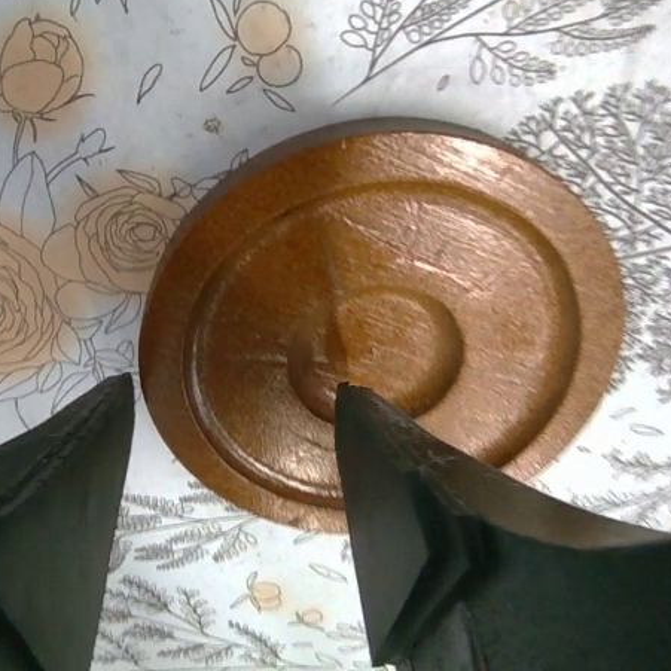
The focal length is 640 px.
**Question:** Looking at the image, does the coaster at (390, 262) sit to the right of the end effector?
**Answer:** Yep.

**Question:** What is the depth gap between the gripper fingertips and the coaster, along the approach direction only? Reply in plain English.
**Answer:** About 16 mm along the axis.

